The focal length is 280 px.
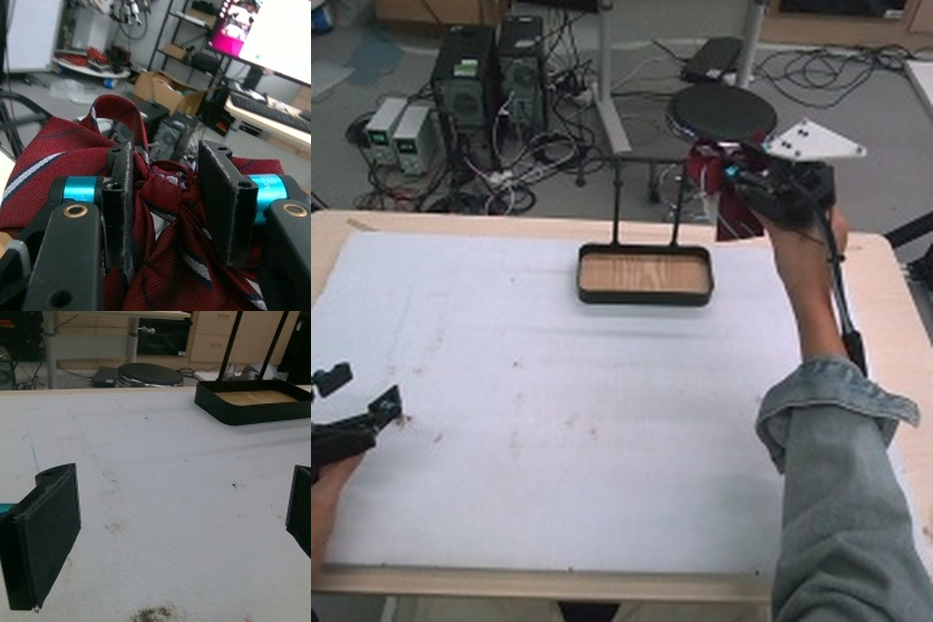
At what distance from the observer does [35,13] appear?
1.990 metres

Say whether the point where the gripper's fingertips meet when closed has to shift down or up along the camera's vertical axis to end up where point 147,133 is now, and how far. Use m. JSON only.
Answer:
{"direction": "up", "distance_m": 0.137}

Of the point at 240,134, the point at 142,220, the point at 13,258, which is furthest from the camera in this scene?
the point at 240,134

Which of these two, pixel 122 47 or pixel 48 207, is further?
pixel 122 47

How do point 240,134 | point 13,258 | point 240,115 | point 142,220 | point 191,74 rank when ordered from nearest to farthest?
point 13,258 → point 142,220 → point 240,115 → point 240,134 → point 191,74

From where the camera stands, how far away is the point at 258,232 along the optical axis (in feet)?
0.254

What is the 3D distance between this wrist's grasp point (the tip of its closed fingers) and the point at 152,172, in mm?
14

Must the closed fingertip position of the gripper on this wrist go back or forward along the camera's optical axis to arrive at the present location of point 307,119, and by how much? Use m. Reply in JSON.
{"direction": "forward", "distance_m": 1.376}

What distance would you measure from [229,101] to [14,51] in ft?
5.383

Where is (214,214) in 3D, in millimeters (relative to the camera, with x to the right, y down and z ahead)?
(18, 19, 90)

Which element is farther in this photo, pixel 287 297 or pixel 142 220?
pixel 142 220

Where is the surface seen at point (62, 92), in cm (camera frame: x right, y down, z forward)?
(-77.3, -52.4, 229.7)

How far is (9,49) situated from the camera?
6.466ft

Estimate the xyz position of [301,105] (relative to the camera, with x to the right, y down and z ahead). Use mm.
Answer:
(1080, -372, 2163)

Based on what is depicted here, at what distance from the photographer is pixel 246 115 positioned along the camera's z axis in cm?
122.1

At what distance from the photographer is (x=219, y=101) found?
269.8 cm

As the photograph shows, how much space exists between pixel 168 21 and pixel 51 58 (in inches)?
53.75

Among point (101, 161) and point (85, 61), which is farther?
point (85, 61)

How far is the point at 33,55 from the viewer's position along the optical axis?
215.7 centimetres

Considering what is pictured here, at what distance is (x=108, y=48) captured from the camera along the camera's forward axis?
9.988 feet

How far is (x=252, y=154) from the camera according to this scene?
172.3 cm

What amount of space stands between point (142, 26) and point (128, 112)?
321.7cm

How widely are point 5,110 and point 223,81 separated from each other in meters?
2.044

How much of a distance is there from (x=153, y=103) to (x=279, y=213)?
67.70 inches

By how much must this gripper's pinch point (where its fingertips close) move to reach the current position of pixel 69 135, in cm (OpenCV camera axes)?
(-4.4, -1.6, 2.4)

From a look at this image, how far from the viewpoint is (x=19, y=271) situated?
2.41 inches

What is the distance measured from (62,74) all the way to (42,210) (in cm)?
279.6
